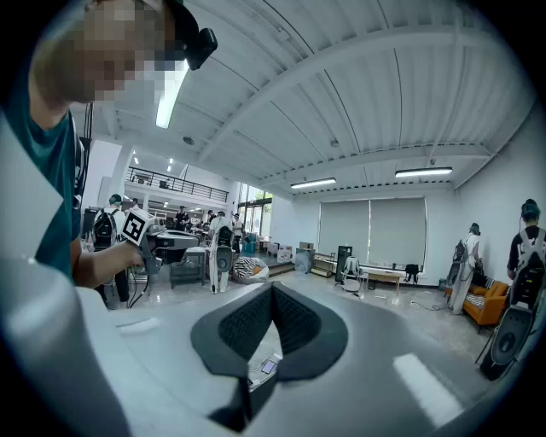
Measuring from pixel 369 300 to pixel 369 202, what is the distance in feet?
9.163

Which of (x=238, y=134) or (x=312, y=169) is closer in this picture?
(x=238, y=134)

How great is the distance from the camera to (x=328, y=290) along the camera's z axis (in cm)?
269.6

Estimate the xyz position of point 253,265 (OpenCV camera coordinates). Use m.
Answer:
(-0.513, 1.257, 3.281)

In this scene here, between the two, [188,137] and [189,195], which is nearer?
[188,137]

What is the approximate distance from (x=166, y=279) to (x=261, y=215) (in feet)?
14.811

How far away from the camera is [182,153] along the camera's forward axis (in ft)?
8.034

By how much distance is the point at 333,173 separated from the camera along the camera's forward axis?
127.91 inches

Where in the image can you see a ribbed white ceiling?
[383, 102]

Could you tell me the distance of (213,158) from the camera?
2.861 m

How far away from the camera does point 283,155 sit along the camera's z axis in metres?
2.714

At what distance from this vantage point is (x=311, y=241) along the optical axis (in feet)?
14.861

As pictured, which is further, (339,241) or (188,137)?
(339,241)

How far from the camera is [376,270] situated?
9.505ft

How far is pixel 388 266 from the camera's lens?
2898 mm

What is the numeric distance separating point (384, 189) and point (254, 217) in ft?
17.692

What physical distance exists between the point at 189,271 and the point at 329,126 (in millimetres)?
4014

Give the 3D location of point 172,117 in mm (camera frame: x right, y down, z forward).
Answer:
(-1632, -1640, 1461)
